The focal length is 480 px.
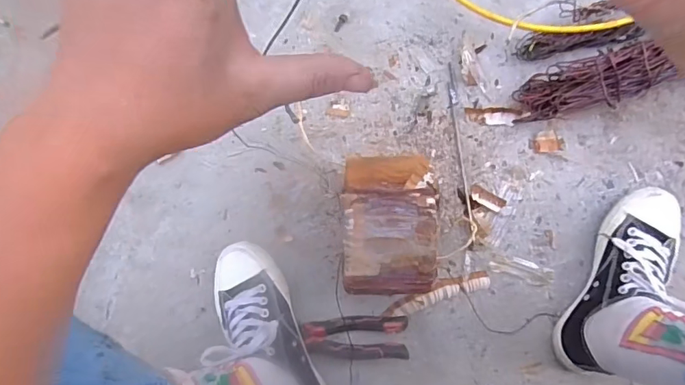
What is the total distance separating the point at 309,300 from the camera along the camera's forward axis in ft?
2.102

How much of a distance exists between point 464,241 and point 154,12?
0.542m

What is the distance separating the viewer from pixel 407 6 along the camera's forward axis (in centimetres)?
69.7

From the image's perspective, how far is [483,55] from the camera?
68.5cm

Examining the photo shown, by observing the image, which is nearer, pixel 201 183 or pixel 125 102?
pixel 125 102

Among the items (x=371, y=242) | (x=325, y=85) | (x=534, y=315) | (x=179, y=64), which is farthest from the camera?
(x=534, y=315)

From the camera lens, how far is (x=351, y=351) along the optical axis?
59.6 centimetres

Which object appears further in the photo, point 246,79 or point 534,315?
point 534,315

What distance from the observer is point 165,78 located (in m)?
0.187

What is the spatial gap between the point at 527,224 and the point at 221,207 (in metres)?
0.421

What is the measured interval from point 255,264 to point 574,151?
466 millimetres

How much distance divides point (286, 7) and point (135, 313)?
0.477m

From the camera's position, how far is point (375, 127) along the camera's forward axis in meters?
0.678

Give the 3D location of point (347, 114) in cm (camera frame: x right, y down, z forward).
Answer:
(0.7, -11.1, 67.9)

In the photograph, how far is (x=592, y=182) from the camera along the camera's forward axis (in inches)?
25.80

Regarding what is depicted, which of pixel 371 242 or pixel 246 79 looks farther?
pixel 371 242

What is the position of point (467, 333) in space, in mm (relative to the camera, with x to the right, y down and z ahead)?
(165, 185, 630)

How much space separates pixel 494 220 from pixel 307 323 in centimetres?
28.7

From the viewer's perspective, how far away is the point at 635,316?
20.75 inches

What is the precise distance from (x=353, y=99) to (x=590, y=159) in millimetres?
339

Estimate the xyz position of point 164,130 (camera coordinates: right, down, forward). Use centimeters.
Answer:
(-7.3, -2.5, 19.6)

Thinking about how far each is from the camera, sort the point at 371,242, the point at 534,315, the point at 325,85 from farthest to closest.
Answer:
the point at 534,315 > the point at 371,242 > the point at 325,85

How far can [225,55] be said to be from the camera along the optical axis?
0.195m
